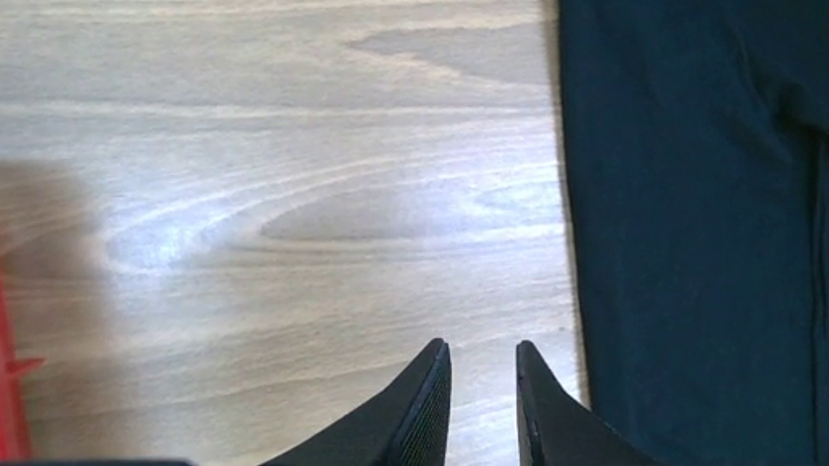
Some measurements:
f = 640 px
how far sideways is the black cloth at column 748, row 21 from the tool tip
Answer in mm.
The lateral offset of the black cloth at column 748, row 21 from the gripper fingertips is 139 millimeters right.

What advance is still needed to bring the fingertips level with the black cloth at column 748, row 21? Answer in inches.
The along-axis distance from the fingertips to the black cloth at column 748, row 21 works out to 9.6 inches.

